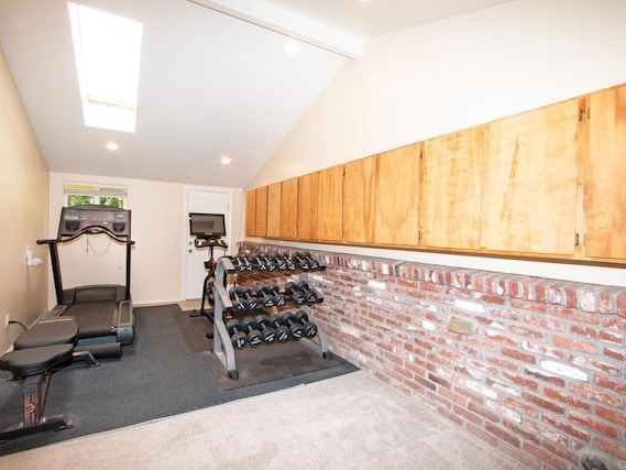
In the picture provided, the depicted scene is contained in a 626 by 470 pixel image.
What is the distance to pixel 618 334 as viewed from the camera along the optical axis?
1.56 m

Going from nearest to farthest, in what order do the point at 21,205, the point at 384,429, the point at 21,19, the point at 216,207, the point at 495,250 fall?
1. the point at 495,250
2. the point at 384,429
3. the point at 21,19
4. the point at 21,205
5. the point at 216,207

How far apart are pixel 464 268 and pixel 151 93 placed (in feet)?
12.8

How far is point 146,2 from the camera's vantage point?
2656 mm

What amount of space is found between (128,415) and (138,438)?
1.20 ft

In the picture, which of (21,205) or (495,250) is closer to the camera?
(495,250)

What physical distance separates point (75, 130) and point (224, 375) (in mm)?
3858

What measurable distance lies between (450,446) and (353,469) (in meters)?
0.70

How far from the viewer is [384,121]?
9.94 feet

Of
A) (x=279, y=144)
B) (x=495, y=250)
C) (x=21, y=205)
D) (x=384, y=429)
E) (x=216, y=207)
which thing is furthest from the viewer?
(x=216, y=207)

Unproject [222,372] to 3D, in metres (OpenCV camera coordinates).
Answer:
(-0.90, 1.38, 3.07)

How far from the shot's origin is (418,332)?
2.60 meters

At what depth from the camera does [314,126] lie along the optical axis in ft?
13.6

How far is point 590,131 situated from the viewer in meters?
1.50

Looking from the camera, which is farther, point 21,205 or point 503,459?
point 21,205

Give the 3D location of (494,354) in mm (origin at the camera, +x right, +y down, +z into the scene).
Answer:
(1211, 800, 2072)

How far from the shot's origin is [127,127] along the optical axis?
4.33 meters

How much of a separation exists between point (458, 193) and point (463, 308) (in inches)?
33.2

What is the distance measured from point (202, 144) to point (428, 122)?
3524 millimetres

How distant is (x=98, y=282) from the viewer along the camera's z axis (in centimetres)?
549

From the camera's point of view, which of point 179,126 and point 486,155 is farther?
point 179,126

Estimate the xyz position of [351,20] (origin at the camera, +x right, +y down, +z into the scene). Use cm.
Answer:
(35, -195, 281)

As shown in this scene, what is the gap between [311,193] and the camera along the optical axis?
3736mm
